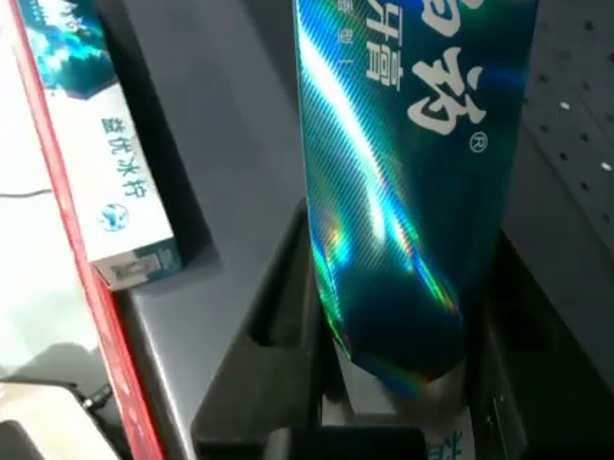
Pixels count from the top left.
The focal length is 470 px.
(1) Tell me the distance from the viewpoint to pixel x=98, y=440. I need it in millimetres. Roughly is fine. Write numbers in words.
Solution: Eight hundred sixty-six millimetres
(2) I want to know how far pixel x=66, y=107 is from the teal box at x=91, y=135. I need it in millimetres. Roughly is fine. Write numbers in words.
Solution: Twenty-one millimetres
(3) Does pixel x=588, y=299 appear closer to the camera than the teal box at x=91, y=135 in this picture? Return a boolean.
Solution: False
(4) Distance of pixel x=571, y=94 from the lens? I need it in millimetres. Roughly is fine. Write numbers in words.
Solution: Two hundred ninety-nine millimetres
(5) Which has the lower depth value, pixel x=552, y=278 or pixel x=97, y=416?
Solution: Pixel x=552, y=278
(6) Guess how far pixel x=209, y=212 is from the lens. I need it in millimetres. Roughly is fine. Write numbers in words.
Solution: Two hundred ninety-two millimetres
